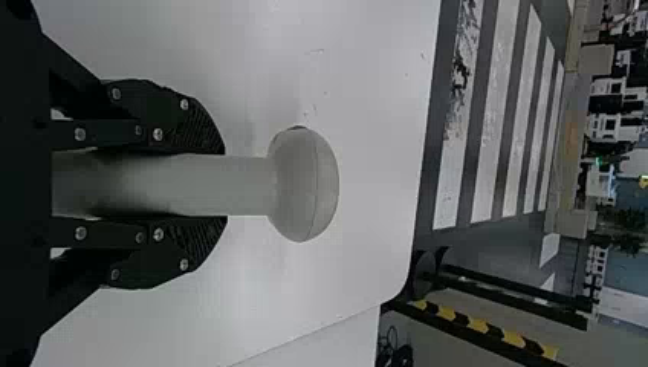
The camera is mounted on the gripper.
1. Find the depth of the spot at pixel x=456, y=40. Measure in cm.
That's 221.1 centimeters.
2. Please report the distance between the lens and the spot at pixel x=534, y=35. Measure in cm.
The camera is 362.8 centimeters from the spot at pixel x=534, y=35.
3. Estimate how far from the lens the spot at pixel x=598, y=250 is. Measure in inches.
Maybe 429.7 inches.
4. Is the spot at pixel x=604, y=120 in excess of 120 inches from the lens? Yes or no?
Yes
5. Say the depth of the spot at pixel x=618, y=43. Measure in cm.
It's 627.5 centimeters away.
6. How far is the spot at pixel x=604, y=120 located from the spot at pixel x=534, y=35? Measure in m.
About 4.973 meters, straight-line.
